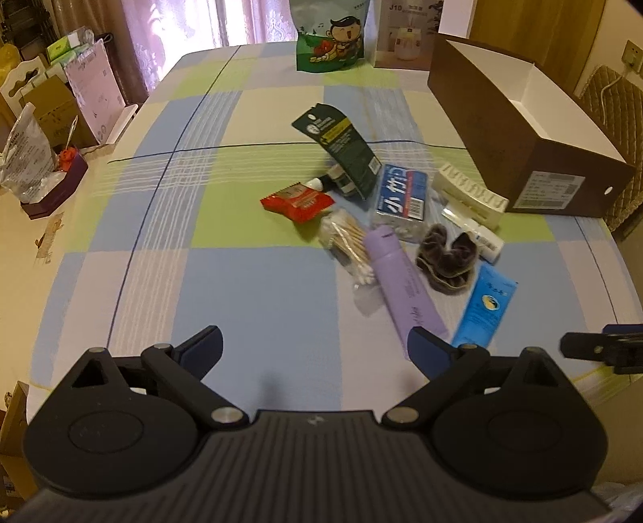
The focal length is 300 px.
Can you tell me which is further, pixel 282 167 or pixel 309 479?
pixel 282 167

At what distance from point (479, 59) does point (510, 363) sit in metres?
0.59

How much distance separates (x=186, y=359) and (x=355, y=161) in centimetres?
26.1

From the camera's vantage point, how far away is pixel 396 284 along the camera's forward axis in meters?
0.23

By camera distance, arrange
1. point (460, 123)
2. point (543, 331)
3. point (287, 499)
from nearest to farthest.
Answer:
point (287, 499)
point (543, 331)
point (460, 123)

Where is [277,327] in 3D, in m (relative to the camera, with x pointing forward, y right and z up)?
(0.240, -0.032, -0.058)

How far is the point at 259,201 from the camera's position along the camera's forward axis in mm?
315

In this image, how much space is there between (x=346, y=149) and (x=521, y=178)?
0.20 m

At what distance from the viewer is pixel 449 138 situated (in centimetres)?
38.5

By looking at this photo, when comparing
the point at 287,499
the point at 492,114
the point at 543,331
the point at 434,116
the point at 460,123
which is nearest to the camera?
the point at 287,499

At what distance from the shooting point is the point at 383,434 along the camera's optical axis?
54 millimetres

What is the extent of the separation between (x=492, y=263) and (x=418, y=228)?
9.2cm

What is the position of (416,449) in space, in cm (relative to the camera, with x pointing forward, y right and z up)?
(4.8, 2.0, -3.8)

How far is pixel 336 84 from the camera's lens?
1.518 ft

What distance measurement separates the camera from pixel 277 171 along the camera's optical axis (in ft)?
1.12

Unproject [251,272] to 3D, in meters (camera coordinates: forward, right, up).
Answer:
(0.267, -0.058, -0.015)

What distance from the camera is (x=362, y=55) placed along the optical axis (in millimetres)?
524

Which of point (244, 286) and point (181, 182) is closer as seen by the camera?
point (244, 286)

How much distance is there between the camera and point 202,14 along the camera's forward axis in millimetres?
1022

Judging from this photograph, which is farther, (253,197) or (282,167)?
(282,167)

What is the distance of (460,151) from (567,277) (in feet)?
0.74

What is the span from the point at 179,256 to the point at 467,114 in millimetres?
414

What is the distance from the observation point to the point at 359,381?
0.21 metres
